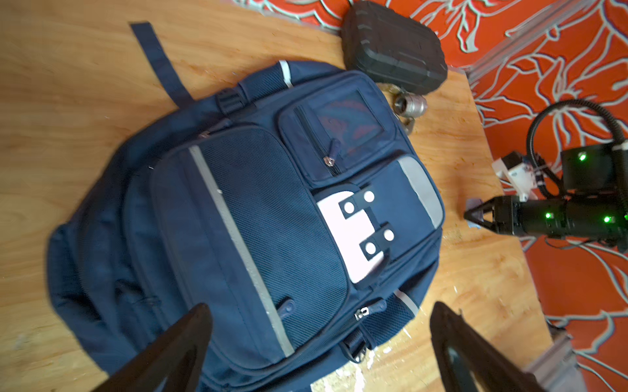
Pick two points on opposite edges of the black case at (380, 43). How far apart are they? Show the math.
Physical size ≈ 25.3 cm
Endpoints: (342, 27), (446, 73)
Size in the image = √((446 - 342)² + (73 - 27)²) = 114 px
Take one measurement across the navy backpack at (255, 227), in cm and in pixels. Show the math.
Physical size ≈ 43.1 cm
Endpoints: (91, 190), (436, 268)
Size in the image = √((436 - 91)² + (268 - 190)²) = 354 px
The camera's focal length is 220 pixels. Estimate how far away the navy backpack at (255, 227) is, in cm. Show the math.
Depth = focal length × physical size / size in the image = 220 × 43.1 / 354 = 26.8 cm
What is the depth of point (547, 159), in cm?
59.0
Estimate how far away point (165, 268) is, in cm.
20.7
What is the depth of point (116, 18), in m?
0.300
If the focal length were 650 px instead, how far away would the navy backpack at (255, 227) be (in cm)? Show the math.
Depth = focal length × physical size / size in the image = 650 × 43.1 / 354 = 79.1 cm
